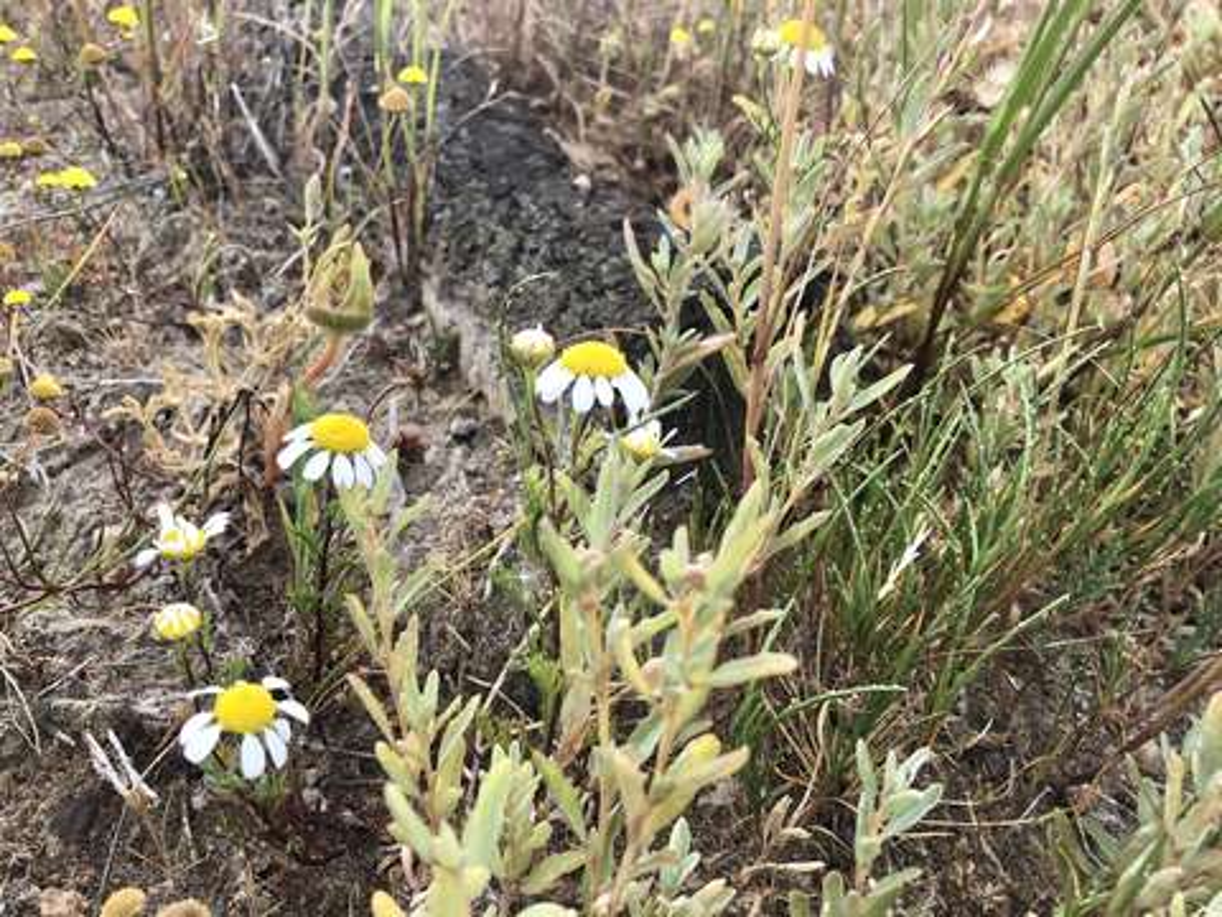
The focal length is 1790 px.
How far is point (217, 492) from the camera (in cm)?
44.2
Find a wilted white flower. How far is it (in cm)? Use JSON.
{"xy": [179, 536], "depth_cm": 38.5}
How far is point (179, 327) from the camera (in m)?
0.511
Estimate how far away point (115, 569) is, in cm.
42.2
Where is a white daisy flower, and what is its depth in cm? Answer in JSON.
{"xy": [245, 722], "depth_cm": 34.7}
